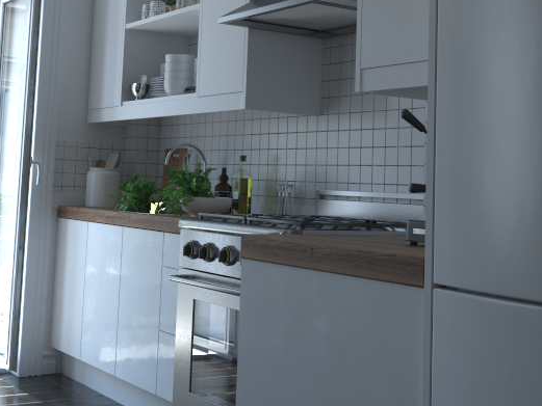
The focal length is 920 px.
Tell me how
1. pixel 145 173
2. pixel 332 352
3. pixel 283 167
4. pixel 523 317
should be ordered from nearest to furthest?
pixel 523 317 < pixel 332 352 < pixel 283 167 < pixel 145 173

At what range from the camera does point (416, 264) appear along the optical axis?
7.19 ft

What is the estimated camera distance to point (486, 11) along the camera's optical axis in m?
1.99

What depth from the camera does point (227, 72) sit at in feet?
12.4

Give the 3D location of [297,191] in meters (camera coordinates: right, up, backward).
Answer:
(0.11, 0.05, -4.00)

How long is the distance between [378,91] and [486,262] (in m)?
1.03

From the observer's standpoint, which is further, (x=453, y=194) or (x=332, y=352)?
(x=332, y=352)

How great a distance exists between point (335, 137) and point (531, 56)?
192 cm

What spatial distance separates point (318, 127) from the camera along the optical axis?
12.7ft

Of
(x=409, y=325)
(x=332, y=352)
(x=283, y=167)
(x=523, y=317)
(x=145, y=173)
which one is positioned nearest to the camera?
(x=523, y=317)

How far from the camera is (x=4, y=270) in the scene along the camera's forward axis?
1389 centimetres

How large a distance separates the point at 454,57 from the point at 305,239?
0.79 meters

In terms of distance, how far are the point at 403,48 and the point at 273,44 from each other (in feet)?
3.64

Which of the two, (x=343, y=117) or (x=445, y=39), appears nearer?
(x=445, y=39)

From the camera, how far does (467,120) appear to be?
2042mm

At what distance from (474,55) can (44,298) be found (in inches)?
133

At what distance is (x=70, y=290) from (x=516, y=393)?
3184 mm

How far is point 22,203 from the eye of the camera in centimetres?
468

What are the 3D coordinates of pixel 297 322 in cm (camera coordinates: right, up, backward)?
(7, -32, -258)

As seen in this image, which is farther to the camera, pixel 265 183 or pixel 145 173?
pixel 145 173

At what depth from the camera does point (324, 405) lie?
2.48m

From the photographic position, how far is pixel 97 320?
14.6ft

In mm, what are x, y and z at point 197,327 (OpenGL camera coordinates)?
(-268, -444, -3384)
